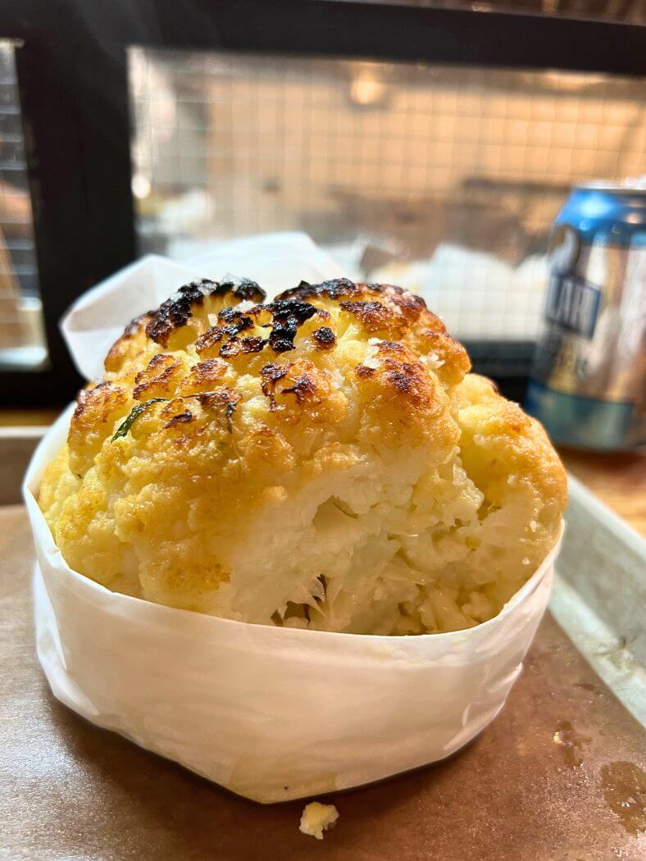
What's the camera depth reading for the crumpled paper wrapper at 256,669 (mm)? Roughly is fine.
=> about 254 mm
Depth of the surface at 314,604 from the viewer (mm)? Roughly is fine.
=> about 275 mm
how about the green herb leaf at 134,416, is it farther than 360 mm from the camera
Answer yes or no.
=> no
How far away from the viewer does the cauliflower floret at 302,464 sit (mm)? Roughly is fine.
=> about 260 mm
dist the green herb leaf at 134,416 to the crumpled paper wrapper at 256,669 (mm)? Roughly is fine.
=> about 80 mm
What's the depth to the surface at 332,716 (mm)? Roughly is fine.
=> about 262 mm
